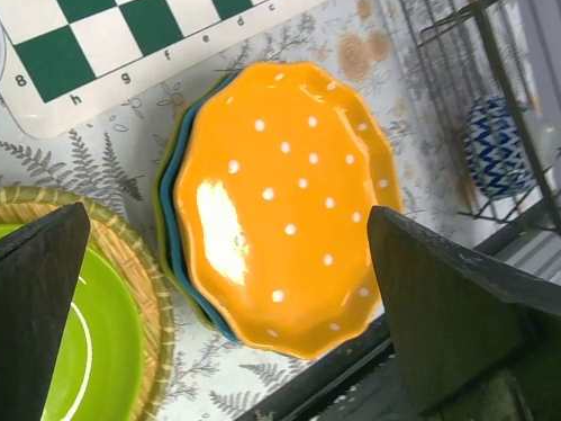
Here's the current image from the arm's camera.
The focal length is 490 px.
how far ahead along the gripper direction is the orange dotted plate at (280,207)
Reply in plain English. Roughly 101 millimetres ahead of the tips.
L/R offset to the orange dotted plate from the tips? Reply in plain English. Maybe 36 millimetres right.
